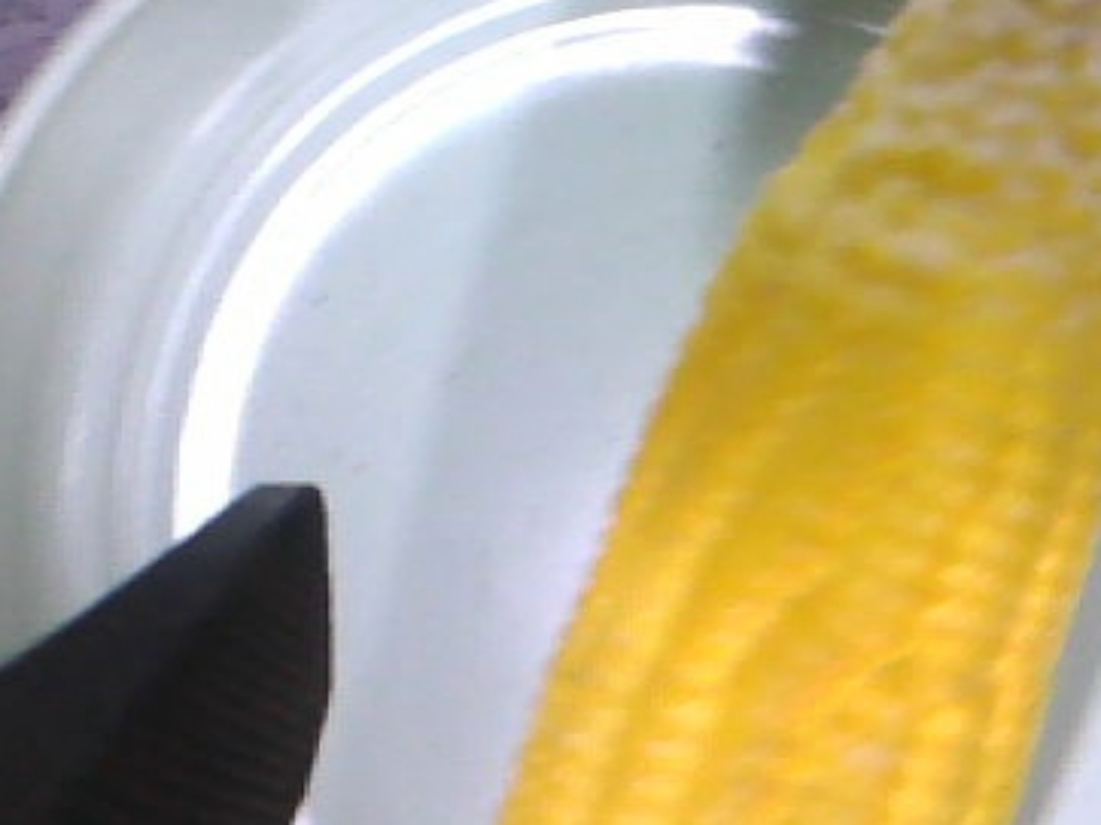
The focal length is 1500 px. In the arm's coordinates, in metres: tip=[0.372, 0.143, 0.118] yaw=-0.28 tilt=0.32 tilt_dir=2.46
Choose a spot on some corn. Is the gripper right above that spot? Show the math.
Corn: at (886, 485)
Going straight down, the gripper lands at: (775, 584)
Gap right in the picture ~ 0.008 m
Gap up in the picture ~ 0.009 m
Picture right, in the arm's axes = (cos(yaw), sin(yaw)) = (cos(-0.28), sin(-0.28)) = (0.961, -0.276)
Picture up, in the arm's axes = (-sin(yaw), cos(yaw)) = (0.276, 0.961)
Move = gap right * picture right + gap up * picture up = 0.008 * (0.961, -0.276) + 0.009 * (0.276, 0.961) = (0.010, 0.006) m
New position = tip + move = (0.372, 0.143) + (0.010, 0.006) = (0.382, 0.149) m
Length of the move = sqrt(0.010**2 + 0.006**2) = 0.012 m
Lined up (within 0.02 m)? 0.012 < 0.02, so yes
